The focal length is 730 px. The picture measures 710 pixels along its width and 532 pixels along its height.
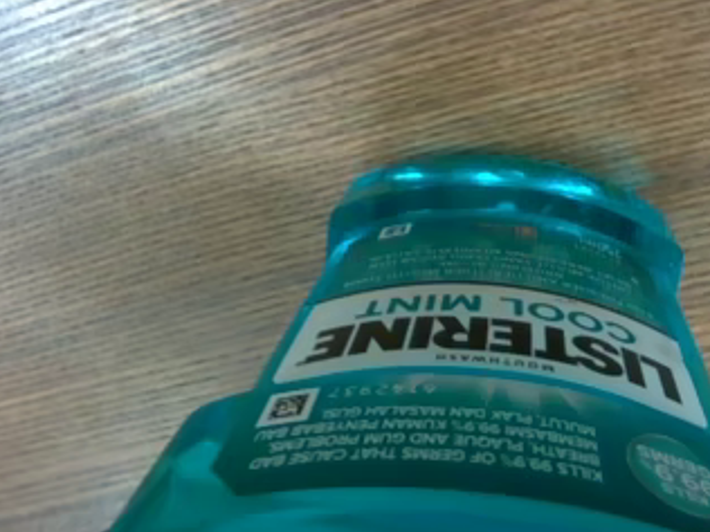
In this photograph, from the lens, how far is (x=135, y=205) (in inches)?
7.92

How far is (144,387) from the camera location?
0.23 m

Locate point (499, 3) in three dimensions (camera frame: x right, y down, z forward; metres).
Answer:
(0.033, -0.059, 0.161)

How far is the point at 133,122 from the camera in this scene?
192 millimetres

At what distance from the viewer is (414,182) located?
16.6cm

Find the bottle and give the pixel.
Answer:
[488,427]

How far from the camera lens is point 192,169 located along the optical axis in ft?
0.64

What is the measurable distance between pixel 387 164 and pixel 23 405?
0.14 m

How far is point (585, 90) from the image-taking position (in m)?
0.16

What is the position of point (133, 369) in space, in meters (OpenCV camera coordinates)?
(-0.062, 0.030, 0.223)

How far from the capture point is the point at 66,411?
9.21 inches

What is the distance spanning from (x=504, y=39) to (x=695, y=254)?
7.2 centimetres

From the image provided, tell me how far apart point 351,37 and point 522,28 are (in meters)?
0.04

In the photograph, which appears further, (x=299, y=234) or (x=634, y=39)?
(x=299, y=234)

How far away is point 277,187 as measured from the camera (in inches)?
7.51

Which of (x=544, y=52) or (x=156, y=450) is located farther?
(x=156, y=450)

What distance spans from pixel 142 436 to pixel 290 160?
0.334 ft

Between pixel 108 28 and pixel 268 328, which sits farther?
pixel 268 328
